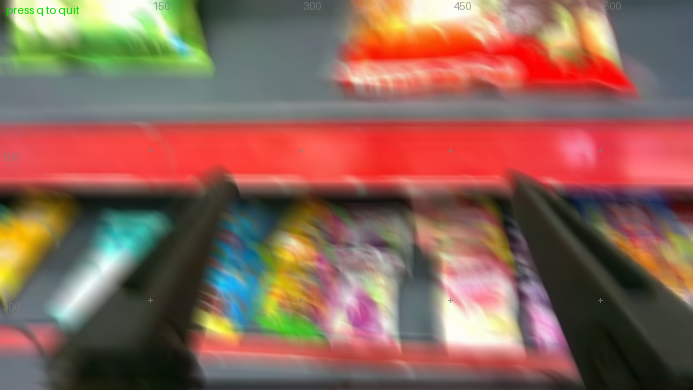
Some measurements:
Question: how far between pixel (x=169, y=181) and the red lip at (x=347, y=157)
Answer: 118 mm.

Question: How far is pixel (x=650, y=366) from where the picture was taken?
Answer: 68 mm.

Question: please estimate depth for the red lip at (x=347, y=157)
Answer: 218 mm.

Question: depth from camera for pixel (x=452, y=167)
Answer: 214 mm.

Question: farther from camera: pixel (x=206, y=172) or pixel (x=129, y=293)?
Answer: Pixel (x=206, y=172).

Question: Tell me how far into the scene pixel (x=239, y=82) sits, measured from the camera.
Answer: 246 mm.

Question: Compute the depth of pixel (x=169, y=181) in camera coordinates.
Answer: 234 mm.

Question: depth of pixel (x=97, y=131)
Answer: 226 mm.

